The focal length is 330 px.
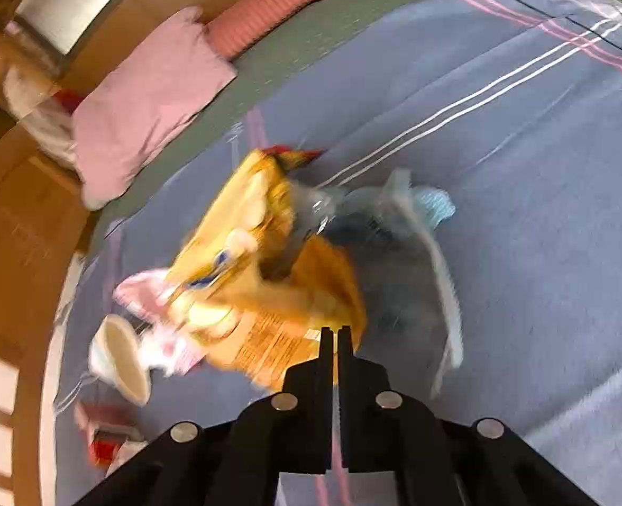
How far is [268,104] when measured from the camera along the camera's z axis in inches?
16.95

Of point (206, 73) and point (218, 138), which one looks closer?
point (218, 138)

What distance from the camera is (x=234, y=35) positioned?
725 mm

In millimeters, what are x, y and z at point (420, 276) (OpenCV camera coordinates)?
(61, 13, 175)

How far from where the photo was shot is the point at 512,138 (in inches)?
6.93

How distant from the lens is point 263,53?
644 mm

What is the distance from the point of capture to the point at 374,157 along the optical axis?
0.803ft

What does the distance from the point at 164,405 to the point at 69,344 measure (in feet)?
1.504

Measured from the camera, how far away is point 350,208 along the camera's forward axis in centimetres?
20.2

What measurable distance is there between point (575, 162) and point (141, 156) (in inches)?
32.62

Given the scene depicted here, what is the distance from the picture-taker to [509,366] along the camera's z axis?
0.123m

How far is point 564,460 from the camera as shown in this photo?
0.085m

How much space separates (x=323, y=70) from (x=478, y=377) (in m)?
0.404

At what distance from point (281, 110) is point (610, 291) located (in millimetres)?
395

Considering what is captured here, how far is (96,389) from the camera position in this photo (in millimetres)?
357

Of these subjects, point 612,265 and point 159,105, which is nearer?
point 612,265

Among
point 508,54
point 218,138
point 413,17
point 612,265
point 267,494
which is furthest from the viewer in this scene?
point 218,138

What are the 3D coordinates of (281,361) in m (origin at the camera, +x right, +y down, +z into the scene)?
(-0.014, 0.049, 0.141)

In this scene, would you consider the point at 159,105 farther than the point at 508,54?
Yes

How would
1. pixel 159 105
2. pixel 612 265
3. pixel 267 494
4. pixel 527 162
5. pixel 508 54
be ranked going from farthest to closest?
pixel 159 105
pixel 508 54
pixel 527 162
pixel 612 265
pixel 267 494

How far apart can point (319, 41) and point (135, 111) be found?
50.9cm

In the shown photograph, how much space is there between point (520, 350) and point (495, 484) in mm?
99

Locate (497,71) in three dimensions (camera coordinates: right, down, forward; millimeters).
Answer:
(154, -154, 209)
